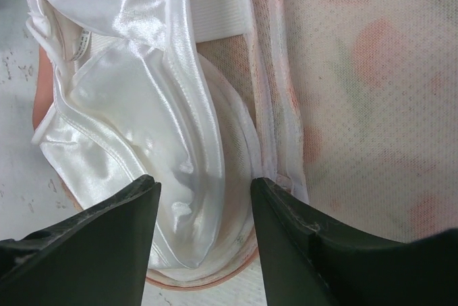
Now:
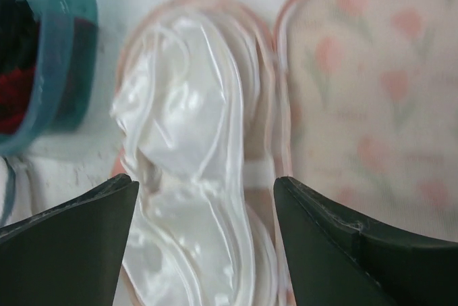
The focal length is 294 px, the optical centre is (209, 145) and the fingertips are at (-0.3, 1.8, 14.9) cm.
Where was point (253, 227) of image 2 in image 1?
[223, 101]
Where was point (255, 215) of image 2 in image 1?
[225, 82]
